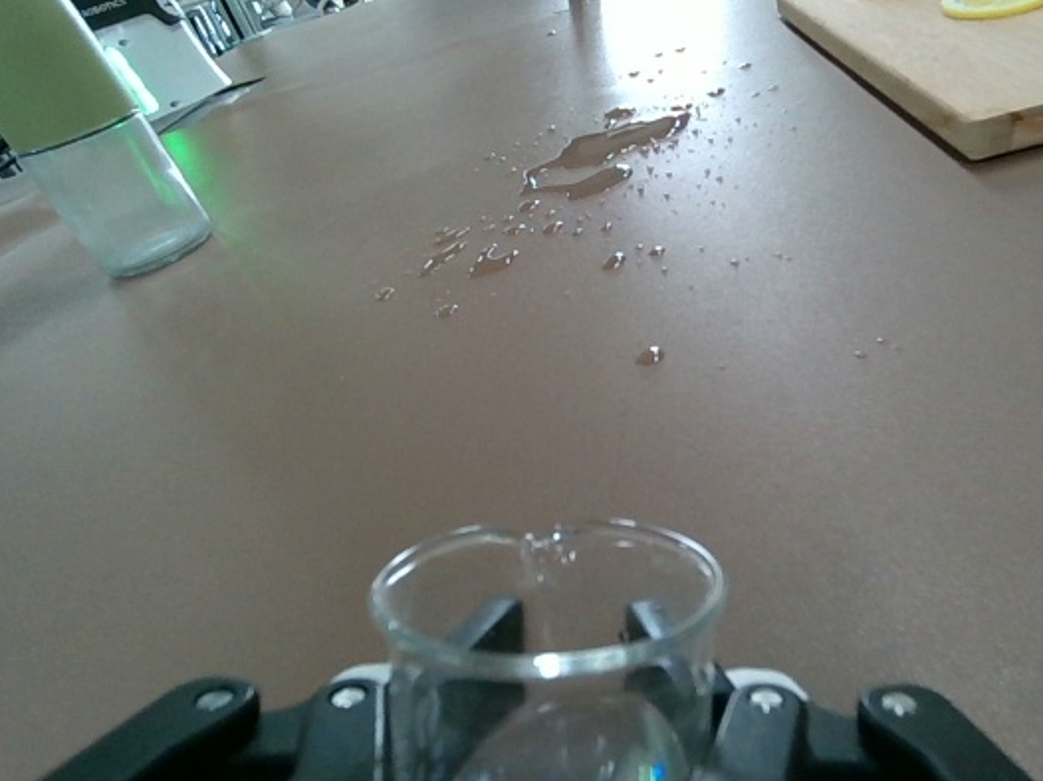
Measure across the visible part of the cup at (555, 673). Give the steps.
Actual span ~ 5.0 cm
Endpoints: (391, 673), (714, 673)
Span in the image = 714 - 391 = 323 px
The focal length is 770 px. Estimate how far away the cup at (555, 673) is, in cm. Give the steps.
Depth = focal length * actual span / span in the image = 770 * 5.0 / 323 = 11.9 cm
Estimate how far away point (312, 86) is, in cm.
87.0
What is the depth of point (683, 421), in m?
0.224
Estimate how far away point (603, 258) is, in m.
0.323
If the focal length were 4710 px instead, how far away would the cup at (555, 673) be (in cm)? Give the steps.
Depth = focal length * actual span / span in the image = 4710 * 5.0 / 323 = 72.9 cm
